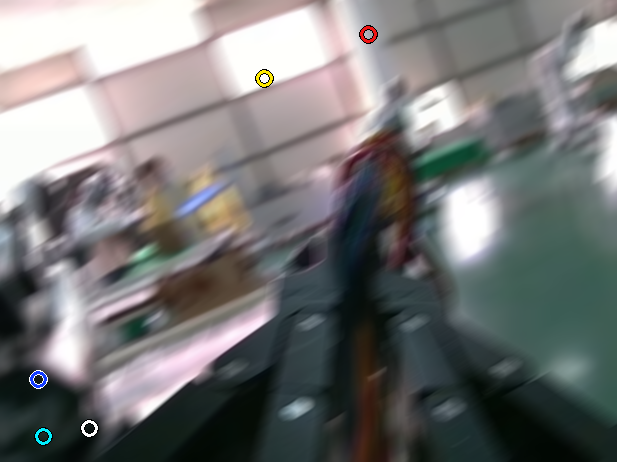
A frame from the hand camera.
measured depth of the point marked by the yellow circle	5.12 meters
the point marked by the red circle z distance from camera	4.93 meters
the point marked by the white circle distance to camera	0.30 meters
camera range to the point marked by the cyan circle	0.29 meters
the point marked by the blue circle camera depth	0.32 meters
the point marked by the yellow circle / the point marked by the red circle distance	1.02 meters
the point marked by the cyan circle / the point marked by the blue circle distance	0.04 meters
